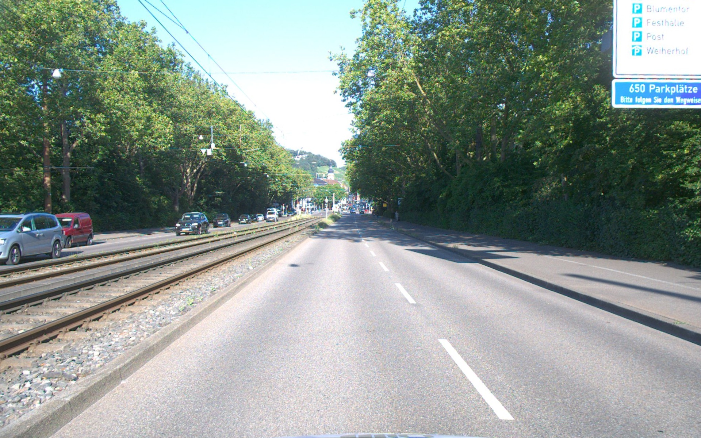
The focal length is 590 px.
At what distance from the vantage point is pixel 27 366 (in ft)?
18.2

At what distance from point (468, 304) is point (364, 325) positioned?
2.83 meters

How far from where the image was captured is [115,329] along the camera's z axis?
7.16 meters

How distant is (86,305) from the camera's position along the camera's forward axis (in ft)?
31.1

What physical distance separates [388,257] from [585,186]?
26.8ft

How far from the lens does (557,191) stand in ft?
90.9

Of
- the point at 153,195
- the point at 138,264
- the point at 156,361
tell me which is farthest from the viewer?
the point at 153,195

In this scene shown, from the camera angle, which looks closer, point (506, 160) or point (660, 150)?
point (660, 150)

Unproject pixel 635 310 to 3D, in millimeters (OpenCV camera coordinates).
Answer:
(4352, 1408, 9200)

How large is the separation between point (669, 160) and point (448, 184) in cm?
3480

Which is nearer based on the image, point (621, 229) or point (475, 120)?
point (621, 229)

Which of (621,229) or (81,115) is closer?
(621,229)

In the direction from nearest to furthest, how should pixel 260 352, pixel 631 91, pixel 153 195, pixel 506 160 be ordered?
1. pixel 260 352
2. pixel 631 91
3. pixel 506 160
4. pixel 153 195

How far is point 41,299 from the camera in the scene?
9.59m

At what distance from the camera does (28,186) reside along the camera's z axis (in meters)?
43.5

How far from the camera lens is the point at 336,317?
872 cm

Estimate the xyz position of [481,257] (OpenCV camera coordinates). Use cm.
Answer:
(416, 133, 1959)

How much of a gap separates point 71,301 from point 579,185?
19178mm

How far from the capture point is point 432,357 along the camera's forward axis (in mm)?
6396

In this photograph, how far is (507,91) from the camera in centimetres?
2512

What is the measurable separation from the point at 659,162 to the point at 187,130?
198 feet

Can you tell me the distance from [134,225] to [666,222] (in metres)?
50.2

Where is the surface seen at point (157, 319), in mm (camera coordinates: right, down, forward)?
(-2574, 1281, 7622)
